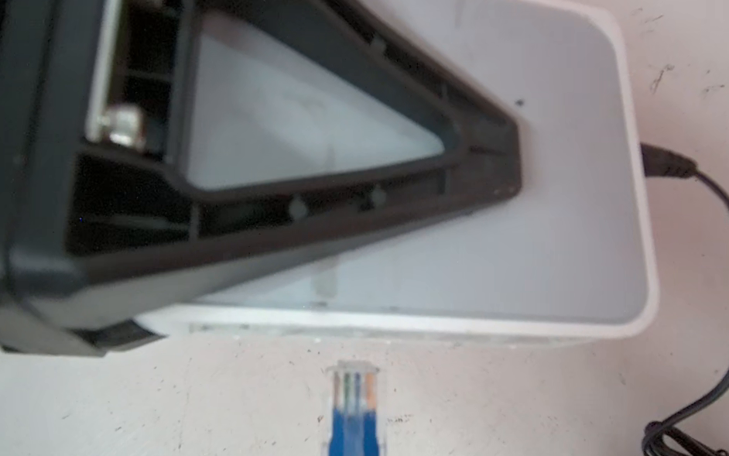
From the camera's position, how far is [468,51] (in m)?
0.107

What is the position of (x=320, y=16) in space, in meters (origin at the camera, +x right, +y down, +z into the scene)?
(-0.007, -0.032, 0.086)

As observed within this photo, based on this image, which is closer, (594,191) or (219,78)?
(219,78)

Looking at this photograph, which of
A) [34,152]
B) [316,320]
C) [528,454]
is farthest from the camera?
[528,454]

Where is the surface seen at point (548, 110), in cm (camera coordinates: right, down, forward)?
(3.7, -2.2, 10.9)

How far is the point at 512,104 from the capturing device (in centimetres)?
10.7

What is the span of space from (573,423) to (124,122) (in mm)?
238

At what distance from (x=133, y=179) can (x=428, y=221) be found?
48mm

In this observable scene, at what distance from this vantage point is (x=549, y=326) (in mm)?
95

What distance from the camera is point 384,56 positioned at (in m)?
0.092

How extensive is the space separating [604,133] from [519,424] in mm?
169

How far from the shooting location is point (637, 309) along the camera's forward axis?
0.102m

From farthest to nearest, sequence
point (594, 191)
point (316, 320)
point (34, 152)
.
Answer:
point (594, 191) > point (316, 320) > point (34, 152)

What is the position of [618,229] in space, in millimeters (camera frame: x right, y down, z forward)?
(51, 1, 106)

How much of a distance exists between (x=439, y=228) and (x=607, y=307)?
36 millimetres

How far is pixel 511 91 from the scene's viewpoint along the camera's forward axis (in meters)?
0.108

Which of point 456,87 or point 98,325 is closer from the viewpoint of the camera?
point 98,325

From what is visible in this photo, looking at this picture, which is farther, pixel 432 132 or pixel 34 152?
pixel 432 132

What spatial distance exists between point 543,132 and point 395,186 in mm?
38

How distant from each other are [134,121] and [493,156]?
6.2cm

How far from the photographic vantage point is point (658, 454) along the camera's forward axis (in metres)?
0.225

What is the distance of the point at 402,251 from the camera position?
9.0cm

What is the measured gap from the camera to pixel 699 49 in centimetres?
32.1
